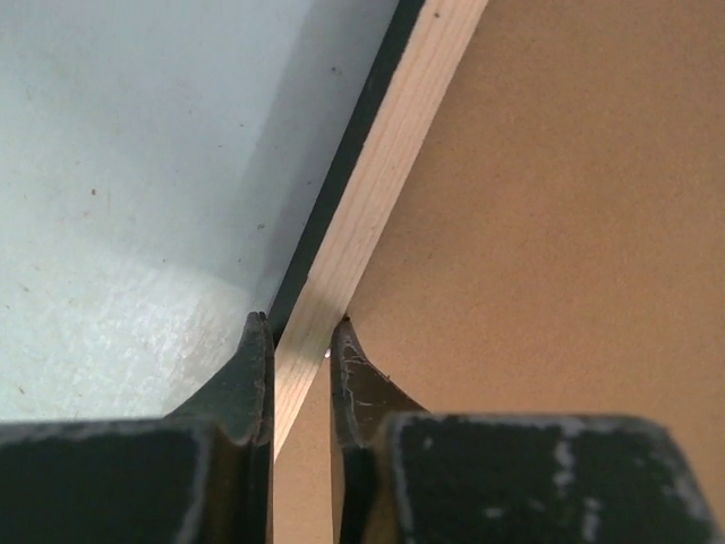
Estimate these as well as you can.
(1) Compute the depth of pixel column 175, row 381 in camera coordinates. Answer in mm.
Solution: 163
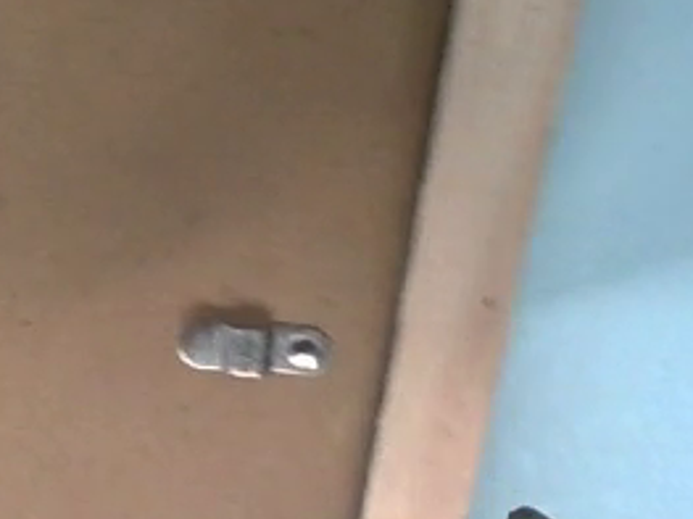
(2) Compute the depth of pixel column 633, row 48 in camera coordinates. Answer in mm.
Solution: 171
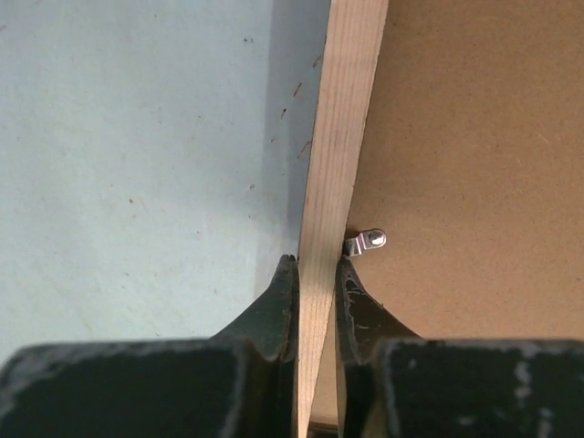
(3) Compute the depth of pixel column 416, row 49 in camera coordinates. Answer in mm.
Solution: 117
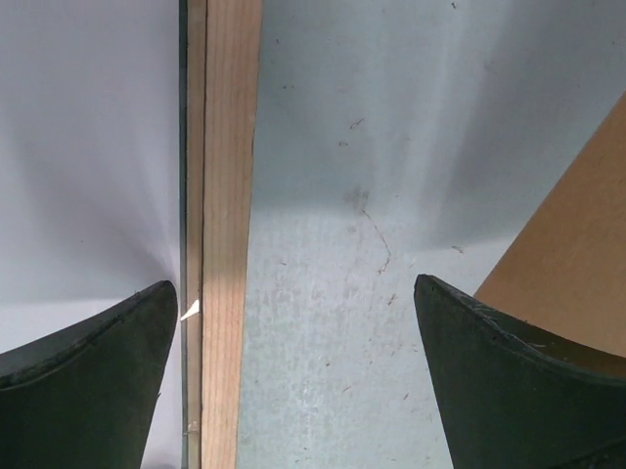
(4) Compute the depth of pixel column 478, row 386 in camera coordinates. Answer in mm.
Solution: 98
